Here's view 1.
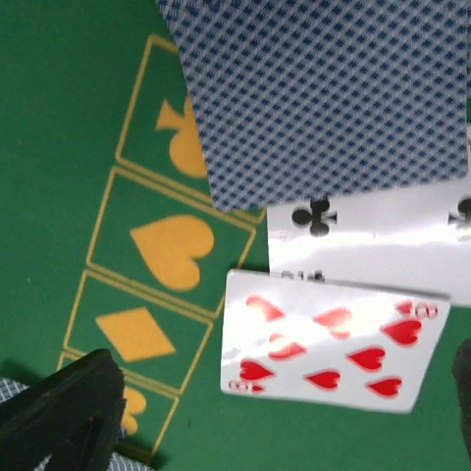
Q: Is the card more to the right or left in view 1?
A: Right
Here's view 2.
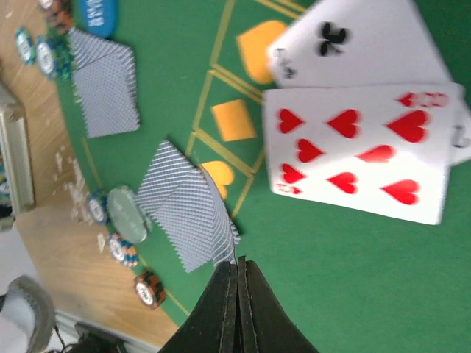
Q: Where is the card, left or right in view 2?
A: Right
